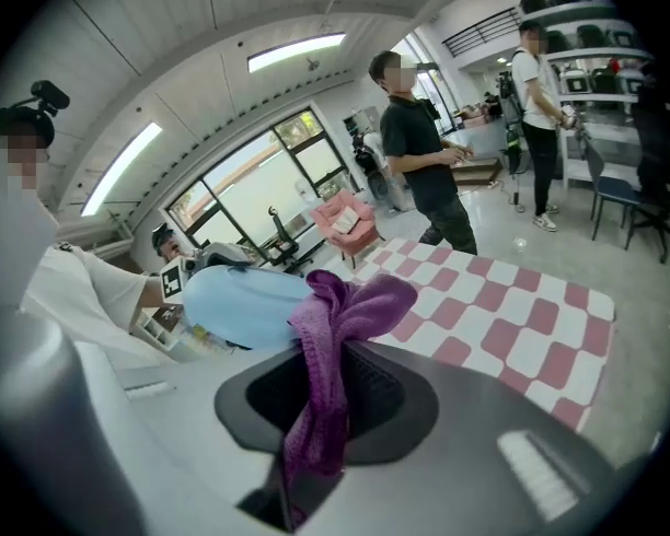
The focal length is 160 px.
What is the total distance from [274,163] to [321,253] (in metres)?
2.062

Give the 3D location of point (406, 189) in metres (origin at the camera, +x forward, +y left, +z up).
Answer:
(3.000, -1.459, 1.567)

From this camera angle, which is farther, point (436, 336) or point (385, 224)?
point (385, 224)

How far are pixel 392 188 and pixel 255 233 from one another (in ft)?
8.820

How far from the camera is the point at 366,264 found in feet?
2.315

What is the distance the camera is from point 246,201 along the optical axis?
9.468ft

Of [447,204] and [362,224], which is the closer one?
[447,204]

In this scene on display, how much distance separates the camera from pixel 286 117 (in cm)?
253.6

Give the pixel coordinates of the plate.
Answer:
(245, 304)

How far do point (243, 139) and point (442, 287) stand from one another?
370.1cm

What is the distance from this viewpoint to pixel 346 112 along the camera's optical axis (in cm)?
261.8

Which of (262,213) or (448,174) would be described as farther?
(262,213)

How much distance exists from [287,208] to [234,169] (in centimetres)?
133.1

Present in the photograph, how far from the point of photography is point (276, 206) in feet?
10.213

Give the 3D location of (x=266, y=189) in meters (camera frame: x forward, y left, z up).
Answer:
(2.956, 1.365, 1.554)

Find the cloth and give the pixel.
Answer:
(333,356)

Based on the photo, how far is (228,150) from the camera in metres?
2.315

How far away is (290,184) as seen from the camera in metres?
3.087

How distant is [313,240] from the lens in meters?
3.146
